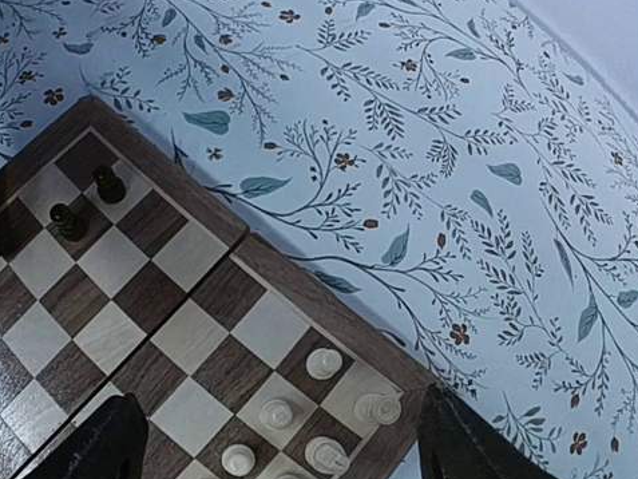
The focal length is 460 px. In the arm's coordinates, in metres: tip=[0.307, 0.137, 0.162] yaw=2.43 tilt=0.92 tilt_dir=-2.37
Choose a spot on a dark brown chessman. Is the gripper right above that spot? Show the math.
Dark brown chessman: at (71, 226)
Where the gripper would land: (251, 407)
Error right in the picture: about -0.096 m
Error up in the picture: about 0.090 m
Picture right, in the arm's axes = (cos(yaw), sin(yaw)) = (cos(2.43), sin(2.43)) = (-0.757, 0.653)
Picture up, in the arm's axes = (-sin(yaw), cos(yaw)) = (-0.653, -0.757)
Move = error right * picture right + error up * picture up = -0.096 * (-0.757, 0.653) + 0.090 * (-0.653, -0.757) = (0.014, -0.131) m
Target = tip + move = (0.307, 0.137) + (0.014, -0.131) = (0.321, 0.006) m
Distance to move = sqrt(0.014^2 + (-0.131)^2) = 0.132 m
Lined up (within 0.02 m)? 0.132 >= 0.02, so no
